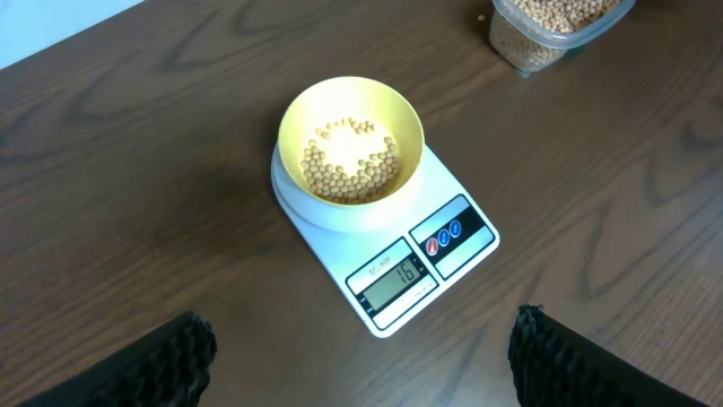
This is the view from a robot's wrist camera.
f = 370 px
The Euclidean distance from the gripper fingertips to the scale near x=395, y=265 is 9.4 in.
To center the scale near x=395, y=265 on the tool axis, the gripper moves 1.1 in right and 4.8 in down.
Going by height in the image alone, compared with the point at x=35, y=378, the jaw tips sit higher.
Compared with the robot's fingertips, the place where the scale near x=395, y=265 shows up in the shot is higher.
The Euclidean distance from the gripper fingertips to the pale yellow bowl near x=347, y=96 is 10.7 in.
